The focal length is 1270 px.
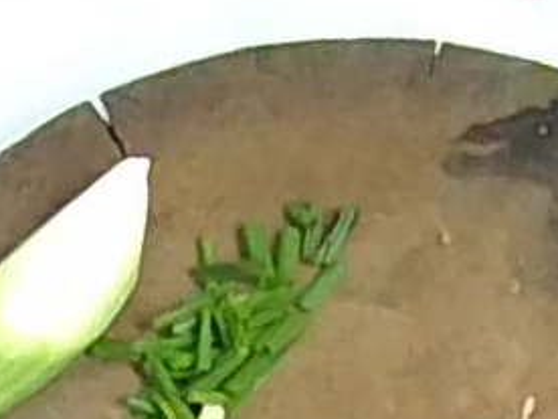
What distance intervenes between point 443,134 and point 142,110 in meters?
0.108

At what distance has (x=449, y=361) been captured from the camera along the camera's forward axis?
427 millimetres

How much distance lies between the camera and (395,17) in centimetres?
52.6

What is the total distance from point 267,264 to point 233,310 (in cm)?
2.1

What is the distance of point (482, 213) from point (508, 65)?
0.188 feet

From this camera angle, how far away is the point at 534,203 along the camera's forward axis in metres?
0.442

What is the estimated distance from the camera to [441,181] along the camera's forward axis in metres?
0.444

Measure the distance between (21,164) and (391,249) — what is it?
0.438ft

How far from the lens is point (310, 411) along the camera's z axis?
0.423 m

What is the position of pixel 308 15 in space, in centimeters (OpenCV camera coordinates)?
(1.2, -8.1, 53.0)

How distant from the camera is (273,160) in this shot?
0.447 meters

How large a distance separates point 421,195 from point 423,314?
4.2cm

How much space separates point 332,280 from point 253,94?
0.074 m

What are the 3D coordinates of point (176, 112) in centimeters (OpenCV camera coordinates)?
(-3.6, -3.5, 45.6)

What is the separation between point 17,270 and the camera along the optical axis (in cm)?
41.2

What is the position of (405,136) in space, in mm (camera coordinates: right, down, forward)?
(45, -26, 448)

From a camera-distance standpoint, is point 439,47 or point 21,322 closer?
point 21,322

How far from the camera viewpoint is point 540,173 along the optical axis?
0.445m

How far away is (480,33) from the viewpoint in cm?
51.7

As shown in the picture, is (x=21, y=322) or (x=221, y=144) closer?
(x=21, y=322)
